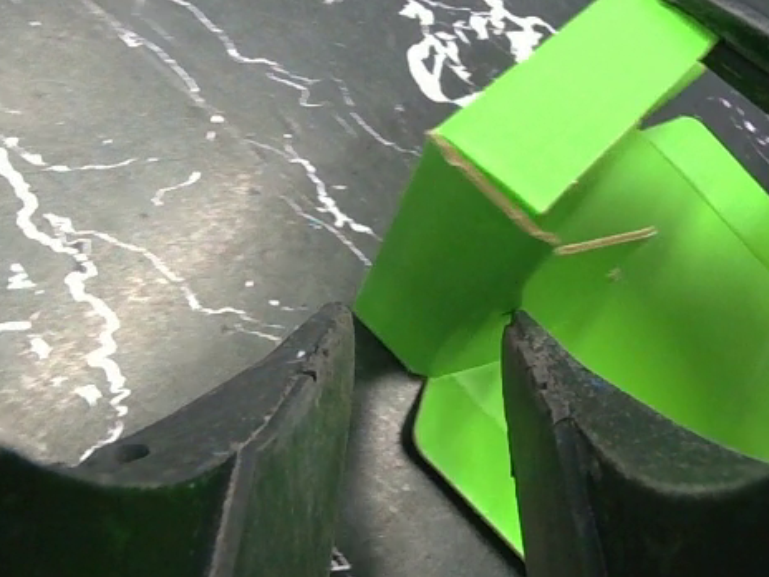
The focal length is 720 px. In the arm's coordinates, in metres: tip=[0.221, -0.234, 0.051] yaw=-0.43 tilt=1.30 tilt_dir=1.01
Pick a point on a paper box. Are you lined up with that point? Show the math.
Paper box: at (597, 223)
Going straight down, the gripper lands at: (363, 361)
Error right in the picture ~ 0.075 m
Error up in the picture ~ 0.051 m
Picture right, in the arm's axes = (cos(yaw), sin(yaw)) = (cos(-0.43), sin(-0.43)) = (0.909, -0.417)
Picture up, in the arm's axes = (-sin(yaw), cos(yaw)) = (0.417, 0.909)
Move = error right * picture right + error up * picture up = 0.075 * (0.909, -0.417) + 0.051 * (0.417, 0.909) = (0.089, 0.015) m
Target = tip + move = (0.221, -0.234) + (0.089, 0.015) = (0.310, -0.219) m
Distance to move = sqrt(0.089**2 + 0.015**2) = 0.090 m
Lined up (within 0.02 m)? 0.090 >= 0.02, so no
